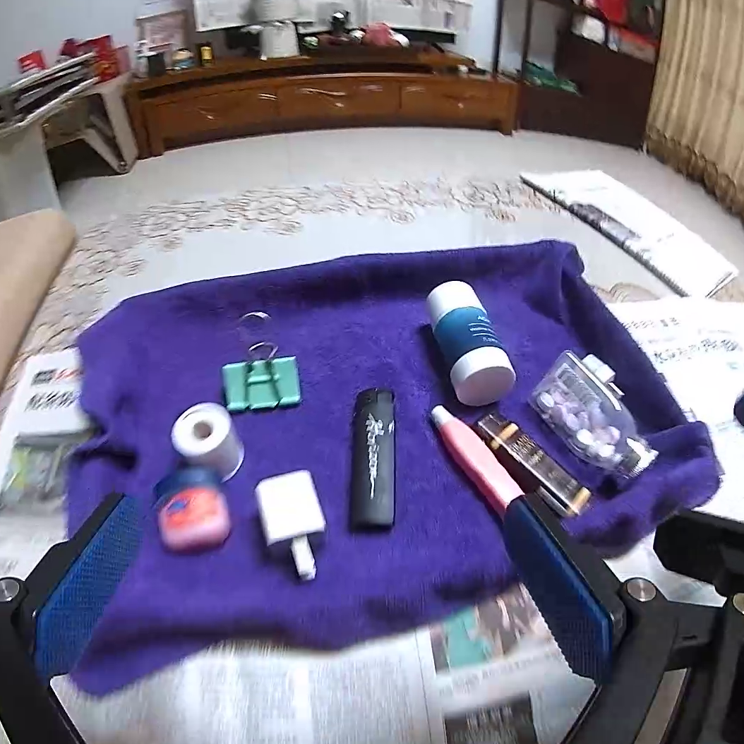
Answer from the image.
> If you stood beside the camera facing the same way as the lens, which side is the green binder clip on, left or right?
left
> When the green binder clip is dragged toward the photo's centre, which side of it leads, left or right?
right
